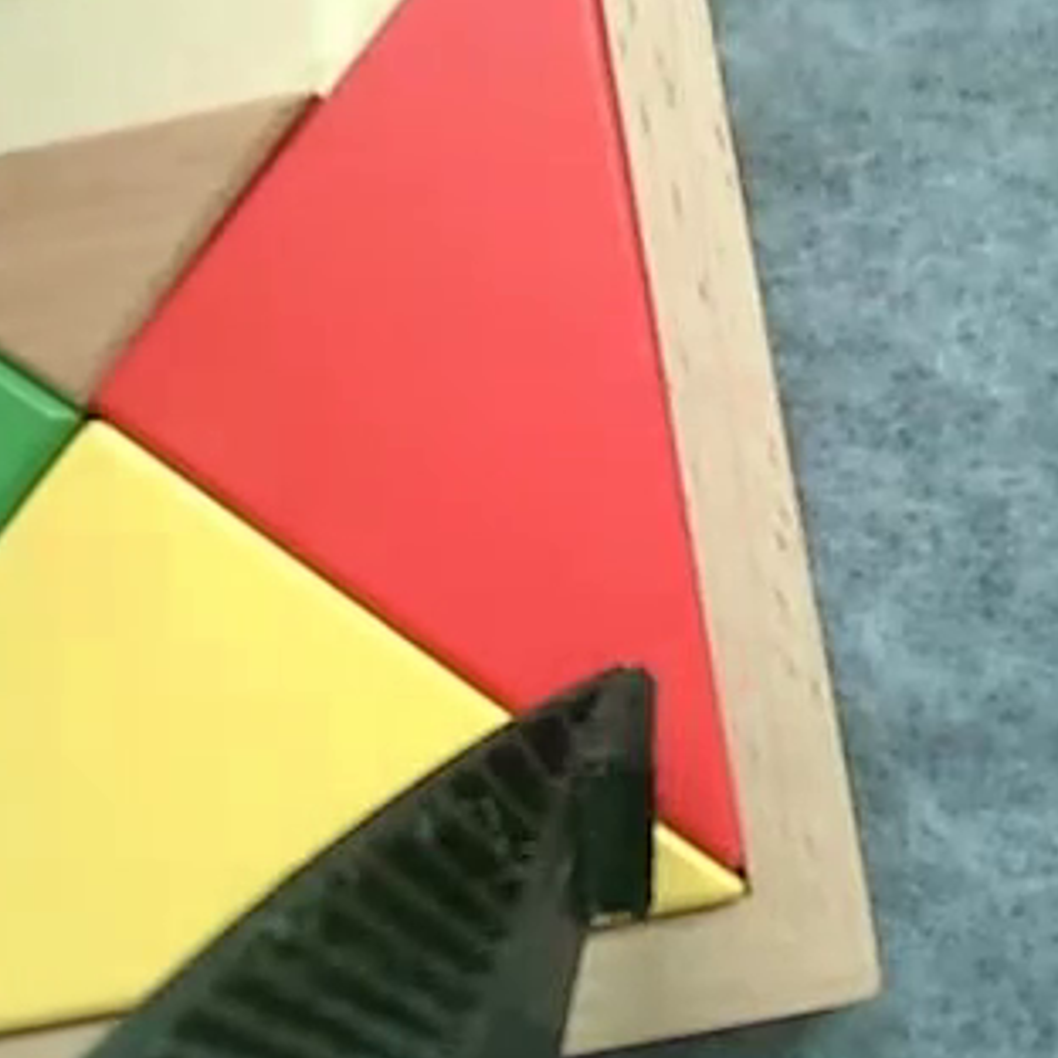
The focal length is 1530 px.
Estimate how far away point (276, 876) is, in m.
0.13
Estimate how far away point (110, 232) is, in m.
0.14
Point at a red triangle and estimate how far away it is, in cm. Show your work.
Pixel: (398, 364)
Edge pixels: (126, 428), (651, 339)
Size in pixels = √((651 - 126)² + (428 - 339)²) = 532 px
Actual size ≈ 4.6 cm
Depth = focal length · actual size / size in pixels = 1530 · 4.6 / 532 = 13.2 cm
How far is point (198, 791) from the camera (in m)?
0.13
